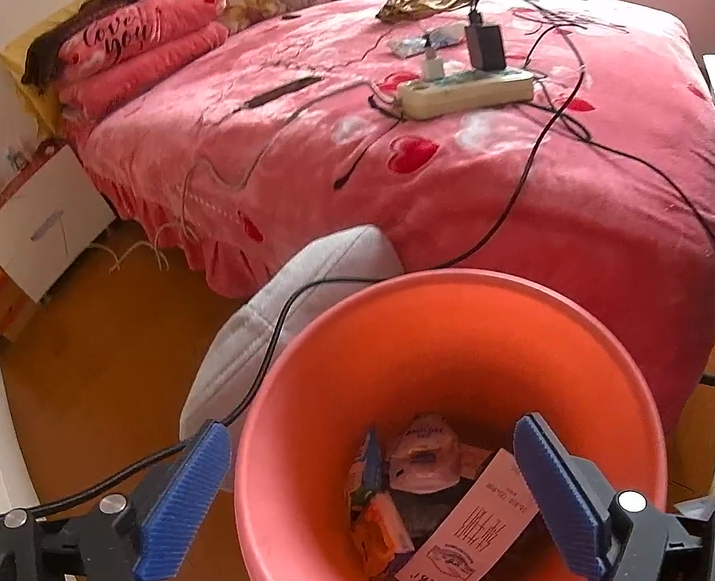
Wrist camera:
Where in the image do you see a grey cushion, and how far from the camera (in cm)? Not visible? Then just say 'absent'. (313, 275), 30.5 centimeters
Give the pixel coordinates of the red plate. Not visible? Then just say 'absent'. absent
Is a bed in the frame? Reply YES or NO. YES.
